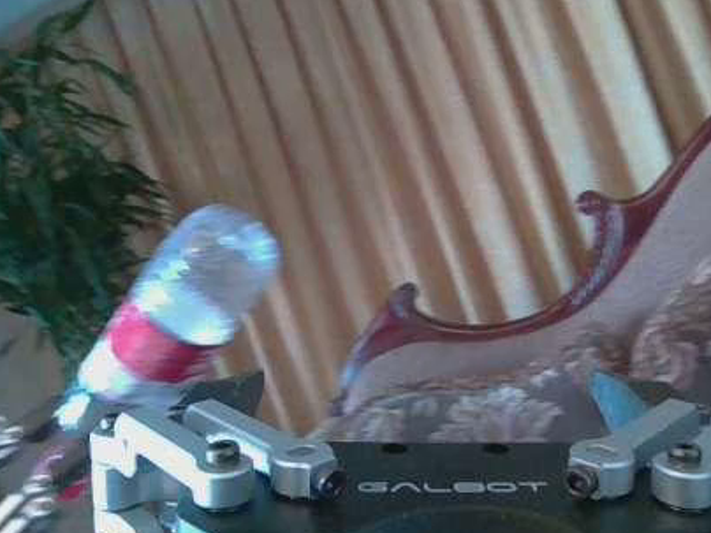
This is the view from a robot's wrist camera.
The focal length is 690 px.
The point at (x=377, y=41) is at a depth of 238.4 cm.
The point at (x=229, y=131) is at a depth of 266.2 cm.
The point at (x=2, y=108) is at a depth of 224.2 cm.
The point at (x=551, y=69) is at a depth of 217.3 cm.
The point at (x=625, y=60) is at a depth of 205.1 cm.
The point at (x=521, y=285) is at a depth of 233.4 cm.
